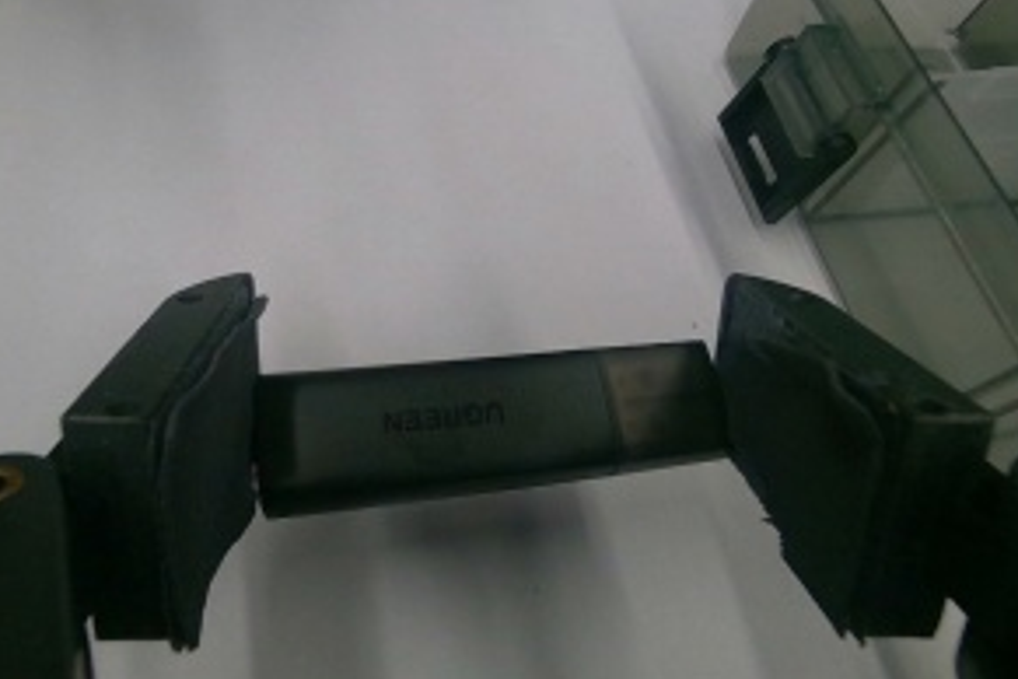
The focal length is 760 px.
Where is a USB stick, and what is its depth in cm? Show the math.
Location: (481, 428)
Opposite edges: (255, 448), (717, 397)
Size in pixels = √((717 - 255)² + (448 - 397)²) = 465 px
Real size ≈ 5.4 cm
Distance from the camera = focal length × real size / size in pixels = 760 × 5.4 / 465 = 8.8 cm
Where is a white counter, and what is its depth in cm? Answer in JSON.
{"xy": [299, 120], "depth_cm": 15.6}
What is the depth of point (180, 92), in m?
0.156
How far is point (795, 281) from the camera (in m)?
0.150
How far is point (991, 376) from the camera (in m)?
0.115
